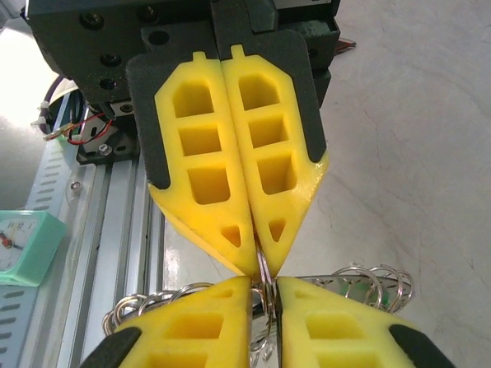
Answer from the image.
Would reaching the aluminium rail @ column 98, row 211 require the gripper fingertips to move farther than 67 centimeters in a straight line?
no

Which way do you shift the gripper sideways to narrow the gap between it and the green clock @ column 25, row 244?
left

